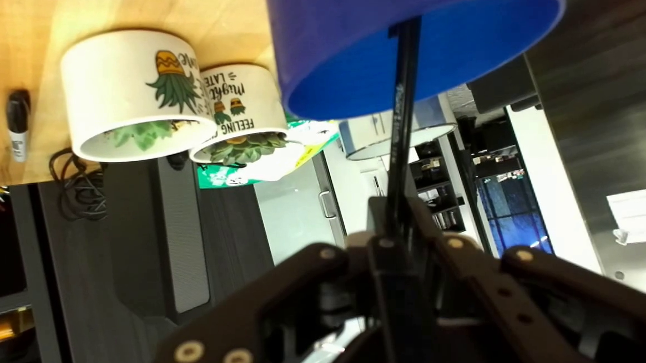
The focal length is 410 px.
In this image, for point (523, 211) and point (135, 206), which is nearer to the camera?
point (135, 206)

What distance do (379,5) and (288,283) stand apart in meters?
0.07

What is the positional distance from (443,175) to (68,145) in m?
5.38

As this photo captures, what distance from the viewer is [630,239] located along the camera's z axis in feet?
5.86

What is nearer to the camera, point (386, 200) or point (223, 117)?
point (386, 200)

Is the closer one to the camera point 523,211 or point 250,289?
point 250,289

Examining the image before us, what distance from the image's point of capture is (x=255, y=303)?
9.7 cm

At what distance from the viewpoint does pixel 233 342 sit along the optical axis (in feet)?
0.28

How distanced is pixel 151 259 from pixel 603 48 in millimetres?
2381

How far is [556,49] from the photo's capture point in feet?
7.36

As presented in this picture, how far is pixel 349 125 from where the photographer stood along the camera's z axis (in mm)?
244

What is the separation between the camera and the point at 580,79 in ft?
7.11

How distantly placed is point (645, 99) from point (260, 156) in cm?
222.4

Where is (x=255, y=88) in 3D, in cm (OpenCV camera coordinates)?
(-4.9, -6.8, 29.7)

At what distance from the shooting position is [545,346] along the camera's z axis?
7.7 centimetres

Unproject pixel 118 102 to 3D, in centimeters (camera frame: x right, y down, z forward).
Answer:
(-10.4, -4.0, 20.7)

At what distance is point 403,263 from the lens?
0.11m

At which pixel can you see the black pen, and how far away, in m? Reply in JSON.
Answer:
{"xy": [403, 105], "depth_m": 0.137}
